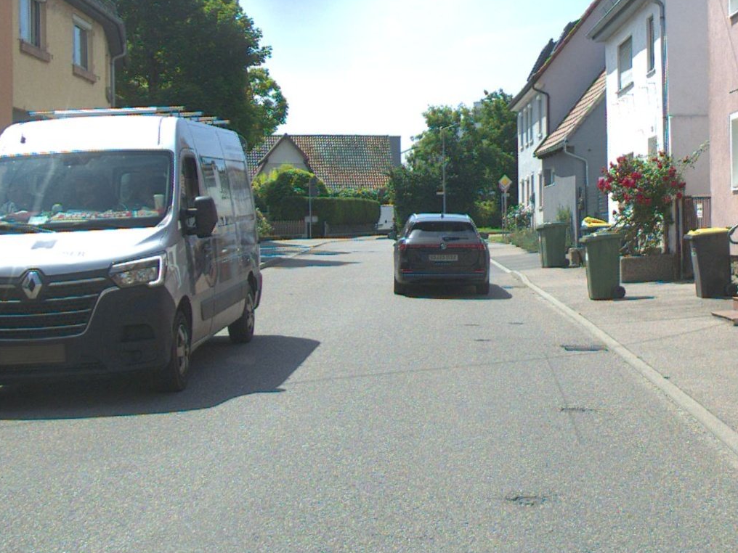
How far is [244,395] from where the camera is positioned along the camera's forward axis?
33.7 ft

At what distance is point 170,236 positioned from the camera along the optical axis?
427 inches

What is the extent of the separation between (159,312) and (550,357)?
4293 mm

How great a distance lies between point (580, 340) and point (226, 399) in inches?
219

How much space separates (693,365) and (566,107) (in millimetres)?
32383

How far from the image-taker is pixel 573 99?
140ft

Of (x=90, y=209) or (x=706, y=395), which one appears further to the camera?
(x=90, y=209)

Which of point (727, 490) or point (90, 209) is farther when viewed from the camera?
point (90, 209)

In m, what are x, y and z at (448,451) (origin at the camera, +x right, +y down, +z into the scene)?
(0.52, 1.09, 7.73)

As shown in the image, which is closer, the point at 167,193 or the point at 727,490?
the point at 727,490

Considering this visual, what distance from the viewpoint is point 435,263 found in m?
20.8

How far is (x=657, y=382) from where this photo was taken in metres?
10.7

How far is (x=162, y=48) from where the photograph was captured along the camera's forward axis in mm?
38085

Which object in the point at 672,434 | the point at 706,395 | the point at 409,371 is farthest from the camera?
the point at 409,371

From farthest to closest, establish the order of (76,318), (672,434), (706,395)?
1. (76,318)
2. (706,395)
3. (672,434)

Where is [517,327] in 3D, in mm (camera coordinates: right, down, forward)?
(1969, 649, 15481)

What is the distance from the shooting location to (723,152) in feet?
62.4

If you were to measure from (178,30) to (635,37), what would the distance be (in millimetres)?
17219

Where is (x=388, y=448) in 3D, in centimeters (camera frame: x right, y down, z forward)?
(13, 107, 780)

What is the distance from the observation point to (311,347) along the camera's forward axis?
1337cm

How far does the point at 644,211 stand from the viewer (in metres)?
22.8

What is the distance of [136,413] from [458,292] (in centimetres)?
1346

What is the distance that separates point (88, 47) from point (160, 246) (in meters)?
19.6
